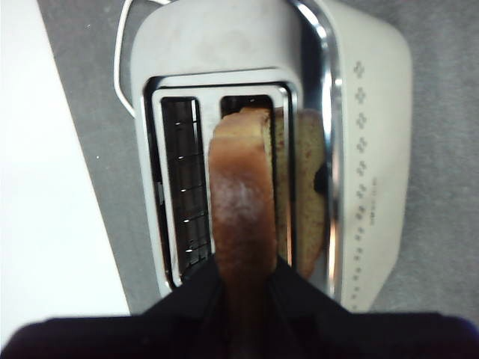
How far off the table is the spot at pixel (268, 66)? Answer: Around 17.7 centimetres.
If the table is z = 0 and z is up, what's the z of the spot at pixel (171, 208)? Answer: Around 17.8 centimetres.
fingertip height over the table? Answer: Around 23.7 centimetres.
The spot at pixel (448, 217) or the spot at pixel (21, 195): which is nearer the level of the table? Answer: The spot at pixel (448, 217).
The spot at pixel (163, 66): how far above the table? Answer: Around 17.7 centimetres.
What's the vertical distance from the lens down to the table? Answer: Around 33.0 centimetres.
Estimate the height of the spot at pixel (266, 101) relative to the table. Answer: Around 17.4 centimetres.
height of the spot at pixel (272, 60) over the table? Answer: Around 17.7 centimetres.
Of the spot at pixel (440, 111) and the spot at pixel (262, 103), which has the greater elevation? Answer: The spot at pixel (262, 103).
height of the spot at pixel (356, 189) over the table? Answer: Around 15.1 centimetres.
